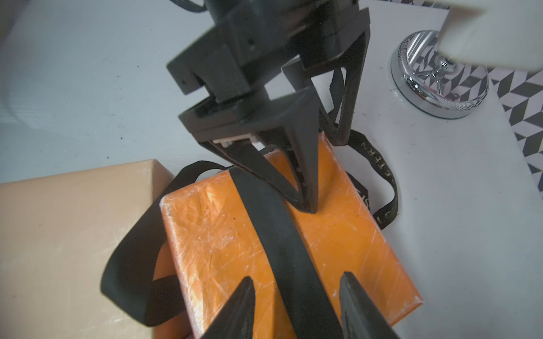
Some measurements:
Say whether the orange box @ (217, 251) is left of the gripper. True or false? True.
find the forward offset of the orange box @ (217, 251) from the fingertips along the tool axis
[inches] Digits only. 1.0
